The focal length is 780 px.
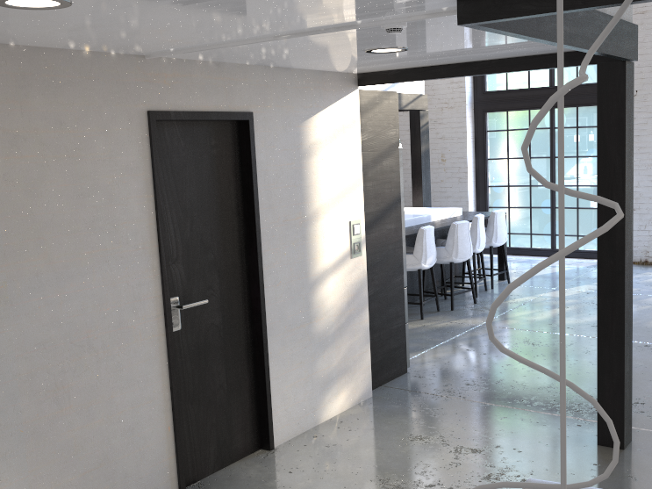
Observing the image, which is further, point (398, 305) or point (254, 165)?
point (398, 305)

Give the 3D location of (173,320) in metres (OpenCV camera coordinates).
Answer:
(-0.80, 0.40, 4.15)

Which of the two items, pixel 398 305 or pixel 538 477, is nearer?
pixel 538 477

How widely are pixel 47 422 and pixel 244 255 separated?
149 cm

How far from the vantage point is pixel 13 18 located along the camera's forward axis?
2728 millimetres

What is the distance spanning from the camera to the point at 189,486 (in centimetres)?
429

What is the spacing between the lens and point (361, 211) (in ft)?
17.7

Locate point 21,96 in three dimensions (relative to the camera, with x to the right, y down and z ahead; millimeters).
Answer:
(-1282, -625, 3379)

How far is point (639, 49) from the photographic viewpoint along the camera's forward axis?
1012 centimetres

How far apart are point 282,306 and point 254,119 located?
1.13m

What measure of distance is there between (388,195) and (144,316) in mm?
2435

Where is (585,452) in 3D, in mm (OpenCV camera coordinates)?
(1493, 1196, 4377)

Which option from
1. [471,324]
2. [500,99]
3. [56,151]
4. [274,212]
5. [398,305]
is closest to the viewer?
[56,151]

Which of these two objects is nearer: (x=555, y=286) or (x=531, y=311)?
(x=531, y=311)

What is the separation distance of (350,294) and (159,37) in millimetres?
2534

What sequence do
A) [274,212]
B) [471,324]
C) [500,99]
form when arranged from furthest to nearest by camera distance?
[500,99] > [471,324] > [274,212]

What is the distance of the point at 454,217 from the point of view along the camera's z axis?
943 cm

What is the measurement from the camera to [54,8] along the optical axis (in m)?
2.53

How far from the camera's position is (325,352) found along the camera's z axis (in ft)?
16.8

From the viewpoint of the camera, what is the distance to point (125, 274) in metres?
3.83

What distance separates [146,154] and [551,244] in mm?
8741

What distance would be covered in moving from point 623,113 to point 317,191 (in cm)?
191

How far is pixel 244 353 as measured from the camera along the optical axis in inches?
181
